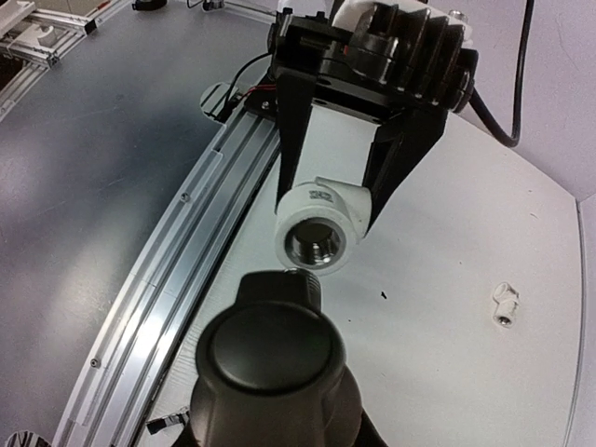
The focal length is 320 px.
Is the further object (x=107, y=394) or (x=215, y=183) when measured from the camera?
(x=215, y=183)

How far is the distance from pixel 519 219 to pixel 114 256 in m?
0.697

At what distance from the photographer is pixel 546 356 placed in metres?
0.421

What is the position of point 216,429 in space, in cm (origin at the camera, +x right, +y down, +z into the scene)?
(-1.3, 3.5, 4.6)

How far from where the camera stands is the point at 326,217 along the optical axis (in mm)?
138

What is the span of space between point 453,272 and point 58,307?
56.3 cm

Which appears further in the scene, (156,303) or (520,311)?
(520,311)

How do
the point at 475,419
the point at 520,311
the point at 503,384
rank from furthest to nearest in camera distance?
the point at 520,311
the point at 503,384
the point at 475,419

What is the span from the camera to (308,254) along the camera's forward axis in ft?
0.493

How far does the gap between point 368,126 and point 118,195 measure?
1.379 ft

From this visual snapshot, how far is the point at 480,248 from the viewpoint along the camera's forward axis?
47.9 cm

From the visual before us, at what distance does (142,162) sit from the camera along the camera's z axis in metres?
0.425

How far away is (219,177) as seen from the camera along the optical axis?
43.5 cm

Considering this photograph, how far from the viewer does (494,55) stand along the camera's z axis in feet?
1.539

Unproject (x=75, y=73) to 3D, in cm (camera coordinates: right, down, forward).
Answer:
(-41.4, -29.1, 47.4)

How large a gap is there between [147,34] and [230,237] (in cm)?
47.8

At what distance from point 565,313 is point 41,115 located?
1065 millimetres

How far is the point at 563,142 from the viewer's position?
1.736 ft

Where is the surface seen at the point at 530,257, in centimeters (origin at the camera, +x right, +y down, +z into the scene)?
(45.7, 6.3, 49.5)

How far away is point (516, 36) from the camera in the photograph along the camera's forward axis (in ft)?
1.368

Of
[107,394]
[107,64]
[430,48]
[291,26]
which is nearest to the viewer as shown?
[430,48]
